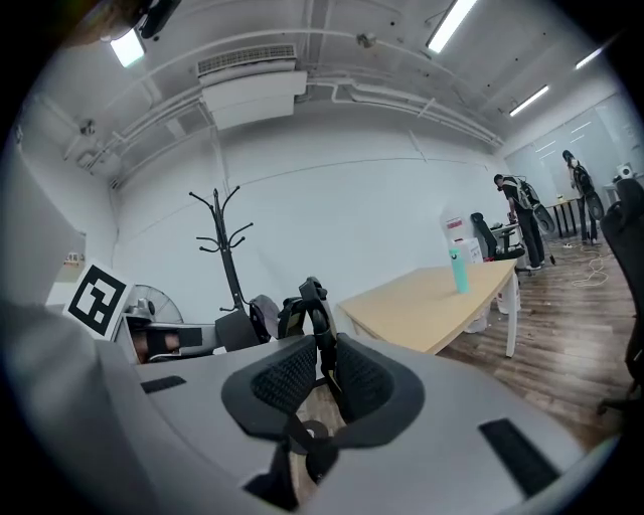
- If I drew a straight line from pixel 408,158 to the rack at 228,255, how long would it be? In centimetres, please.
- 259.3cm
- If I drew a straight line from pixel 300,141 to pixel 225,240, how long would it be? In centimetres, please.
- 164.2cm
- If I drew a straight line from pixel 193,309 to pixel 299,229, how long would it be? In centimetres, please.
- 131.4cm
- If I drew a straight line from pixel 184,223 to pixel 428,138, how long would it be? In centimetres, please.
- 403.1cm
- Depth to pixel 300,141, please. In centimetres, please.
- Approximately 163.2cm.
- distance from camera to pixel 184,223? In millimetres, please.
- Depth: 1273mm.
